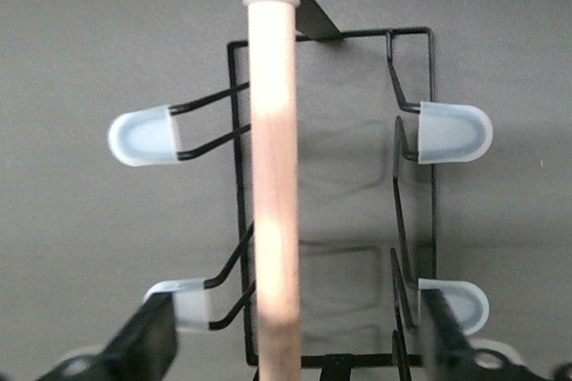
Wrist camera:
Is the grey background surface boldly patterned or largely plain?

Largely plain

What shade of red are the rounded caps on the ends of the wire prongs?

They are not red; they are pale bluish white.

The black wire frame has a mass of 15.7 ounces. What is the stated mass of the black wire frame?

15.7 ounces

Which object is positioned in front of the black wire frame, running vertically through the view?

A pale wooden rod is in front of the black wire frame.

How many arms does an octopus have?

Eight arms

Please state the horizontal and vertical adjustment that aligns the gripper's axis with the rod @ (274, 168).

0 cm left and 6 cm up in the end effector's frame.

